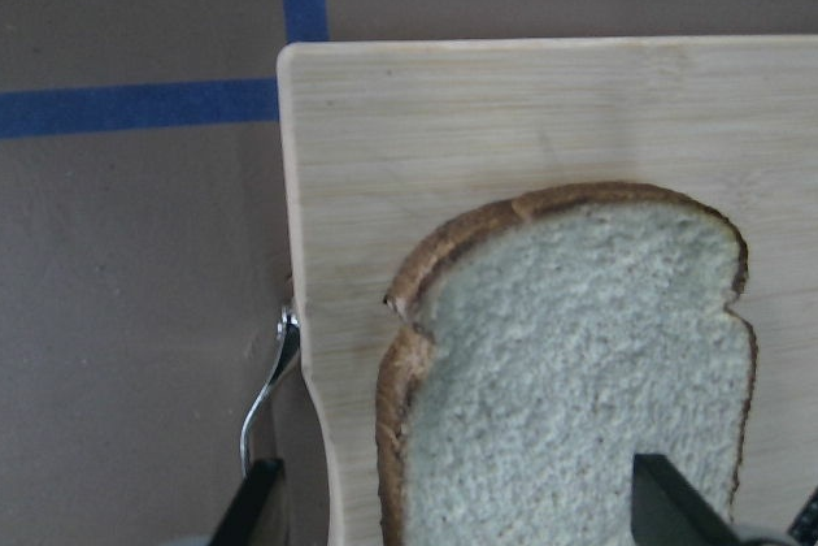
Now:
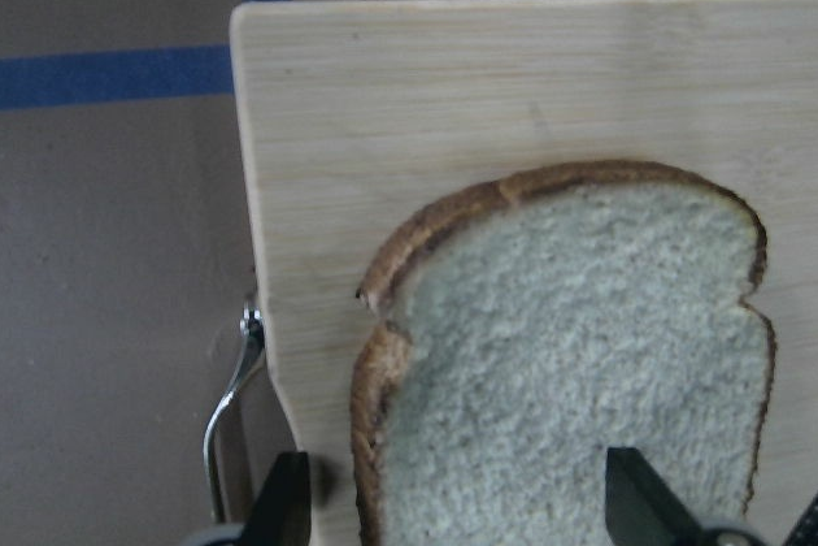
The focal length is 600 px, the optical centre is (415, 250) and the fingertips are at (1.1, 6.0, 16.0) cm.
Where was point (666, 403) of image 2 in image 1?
[660, 400]
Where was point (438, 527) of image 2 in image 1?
[454, 513]
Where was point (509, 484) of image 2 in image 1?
[519, 474]
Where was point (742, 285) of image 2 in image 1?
[726, 293]
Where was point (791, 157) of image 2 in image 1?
[769, 181]
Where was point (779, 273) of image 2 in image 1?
[759, 284]
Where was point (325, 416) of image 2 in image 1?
[352, 411]
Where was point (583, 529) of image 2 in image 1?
[585, 517]
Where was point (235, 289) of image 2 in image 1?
[271, 294]
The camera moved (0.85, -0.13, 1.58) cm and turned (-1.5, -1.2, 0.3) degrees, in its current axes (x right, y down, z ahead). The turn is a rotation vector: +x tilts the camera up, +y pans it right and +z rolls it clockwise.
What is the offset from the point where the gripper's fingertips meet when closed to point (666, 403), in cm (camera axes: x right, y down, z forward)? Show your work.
In image 1: (660, 400)
Lens distortion: small
Without the rotation = (660, 400) rotated by (1.5, 1.2, -0.3) degrees = (674, 383)
Parallax in y = 383 - 403 = -20 px
Pixels from centre = 383 - 250 = 133 px
Depth = (focal length * move down - pixels from centre * move ahead) / parallax = (600 * (-0.13) - 133 * 1.58) / (-20) = (-78 - 210.14) / (-20) = -288.14 / (-20) = 14.4 cm
Right of the camera = (x - centre x) * depth / focal length = (666 - 415) * 14.4 / 600 = 6.0 cm
Down from the camera = (y - centre y) * depth / focal length = (403 - 250) * 14.4 / 600 = 3.7 cm
From the fingertips = (right, down, depth) - fingertips = (6.0, 3.7, 14.4) - (1.1, 6.0, 16.0) = (4.9, -2.3, -1.6) cm
Would the fingertips close on that exact spot? no
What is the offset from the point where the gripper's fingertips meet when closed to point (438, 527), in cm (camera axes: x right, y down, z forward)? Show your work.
In image 1: (454, 513)
Lens distortion: small
Without the rotation = (454, 513) rotated by (1.5, 1.2, -0.3) degrees = (467, 495)
Parallax in y = 495 - 527 = -32 px
Pixels from centre = 495 - 250 = 245 px
Depth = (focal length * move down - pixels from centre * move ahead) / parallax = (600 * (-0.13) - 245 * 1.58) / (-32) = (-78 - 387.1) / (-32) = -465.1 / (-32) = 14.5 cm
Right of the camera = (x - centre x) * depth / focal length = (438 - 415) * 14.5 / 600 = 0.6 cm
Down from the camera = (y - centre y) * depth / focal length = (527 - 250) * 14.5 / 600 = 6.7 cm
From the fingertips = (right, down, depth) - fingertips = (0.6, 6.7, 14.5) - (1.1, 6.0, 16.0) = (-0.5, 0.7, -1.5) cm
Would the fingertips close on that exact spot? yes
